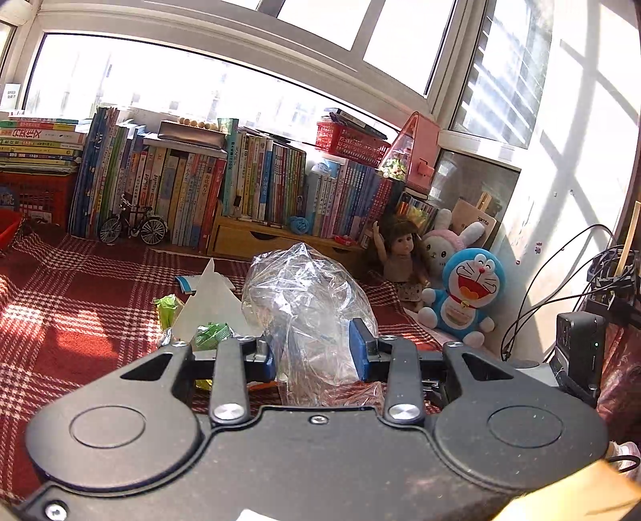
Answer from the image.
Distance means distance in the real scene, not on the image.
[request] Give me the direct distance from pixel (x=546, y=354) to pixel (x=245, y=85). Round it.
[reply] Around 109 cm.
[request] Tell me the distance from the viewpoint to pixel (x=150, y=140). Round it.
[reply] Around 55 cm.
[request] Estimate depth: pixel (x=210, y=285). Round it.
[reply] Around 36 cm.
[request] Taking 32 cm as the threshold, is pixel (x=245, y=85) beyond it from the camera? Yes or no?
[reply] Yes.
